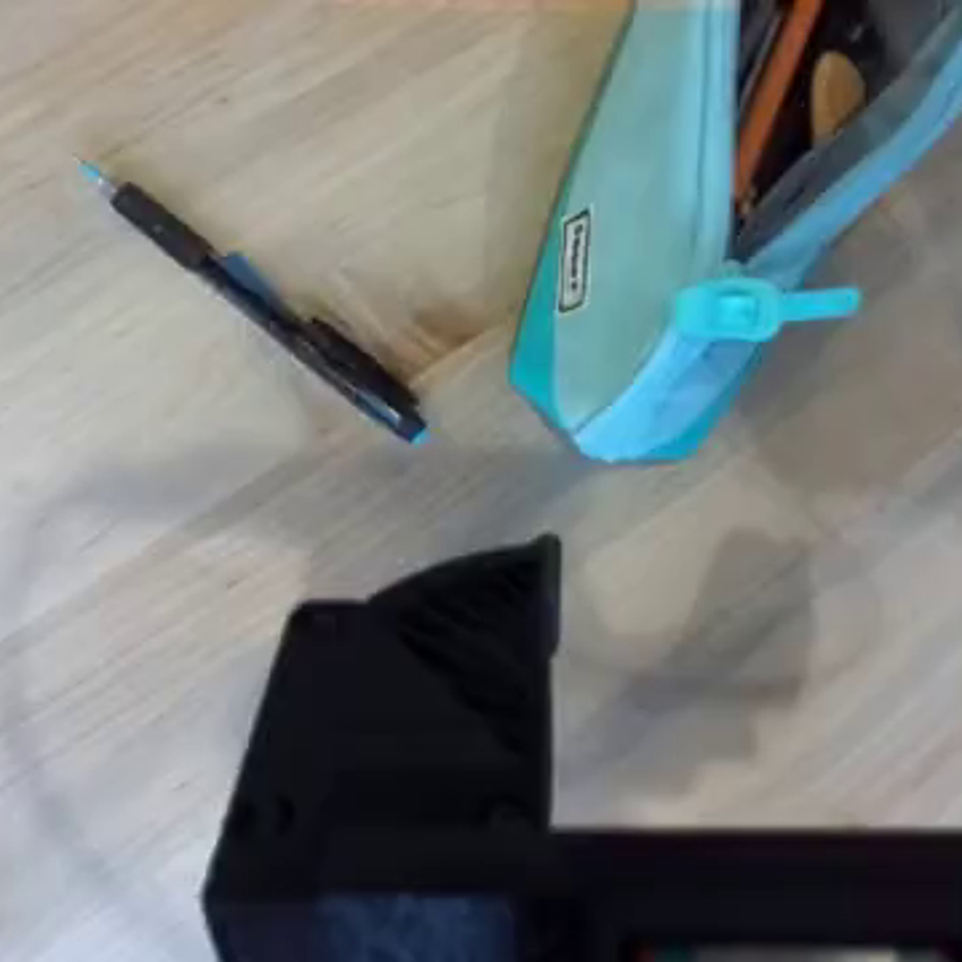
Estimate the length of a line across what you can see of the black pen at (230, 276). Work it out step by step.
Actual span ≈ 14.6 cm
Endpoints: (87, 163), (427, 431)
Span in pixels = √((427 - 87)² + (431 - 163)²) = 433 px
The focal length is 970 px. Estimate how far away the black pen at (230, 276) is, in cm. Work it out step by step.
Depth = focal length · actual span / span in pixels = 970 · 14.6 / 433 = 32.7 cm
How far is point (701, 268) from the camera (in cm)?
27.4
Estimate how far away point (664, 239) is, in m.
0.281
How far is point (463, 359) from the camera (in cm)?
35.7
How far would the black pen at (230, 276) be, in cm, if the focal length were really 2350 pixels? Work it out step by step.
Depth = focal length · actual span / span in pixels = 2350 · 14.6 / 433 = 79.2 cm
